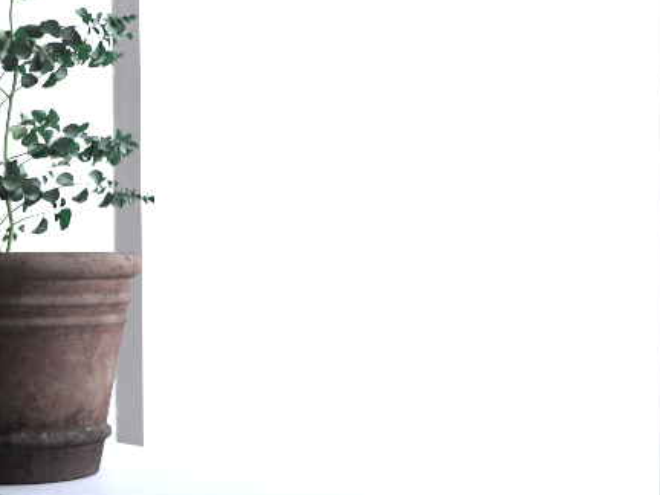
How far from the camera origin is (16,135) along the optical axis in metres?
2.19

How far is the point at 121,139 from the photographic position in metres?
2.01

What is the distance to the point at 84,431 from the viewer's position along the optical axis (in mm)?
2016

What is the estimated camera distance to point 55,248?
2.55 m

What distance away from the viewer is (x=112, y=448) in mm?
2359

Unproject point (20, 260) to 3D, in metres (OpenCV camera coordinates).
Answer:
(-0.44, 0.02, 1.91)

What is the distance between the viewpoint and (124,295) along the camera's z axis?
2.07 metres

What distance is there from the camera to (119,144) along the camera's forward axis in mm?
1996

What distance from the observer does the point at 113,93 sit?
8.71 feet

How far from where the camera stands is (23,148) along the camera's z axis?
2.51 meters
